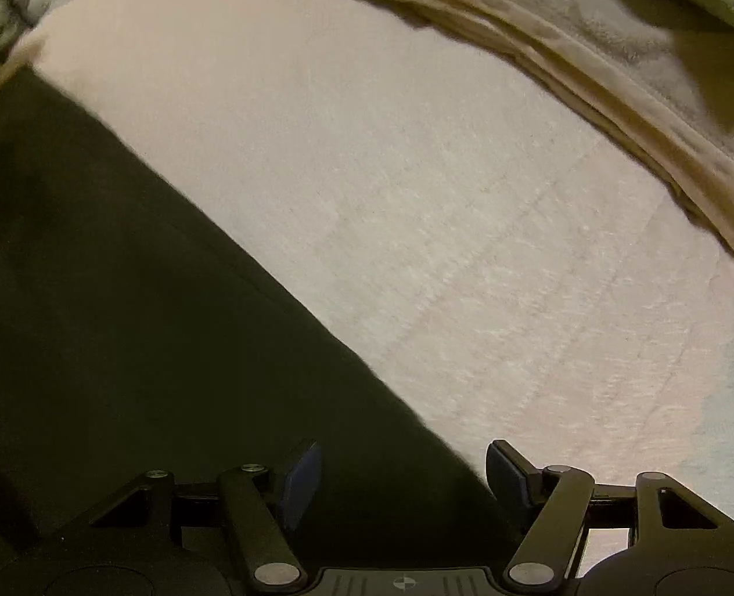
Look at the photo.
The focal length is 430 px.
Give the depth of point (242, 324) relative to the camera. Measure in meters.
0.204m
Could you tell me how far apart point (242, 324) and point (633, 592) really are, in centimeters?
19.0cm
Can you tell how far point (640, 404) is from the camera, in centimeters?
20.5cm
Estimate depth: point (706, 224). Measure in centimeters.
27.8cm
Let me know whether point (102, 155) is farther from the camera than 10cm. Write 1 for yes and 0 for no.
1
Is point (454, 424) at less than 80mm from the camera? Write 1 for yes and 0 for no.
0
